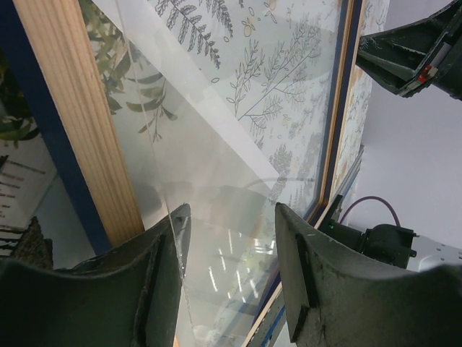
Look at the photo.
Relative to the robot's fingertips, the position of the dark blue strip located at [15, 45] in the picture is higher.
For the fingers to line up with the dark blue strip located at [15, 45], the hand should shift 2.3 inches to the left.
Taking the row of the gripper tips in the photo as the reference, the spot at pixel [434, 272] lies below it.
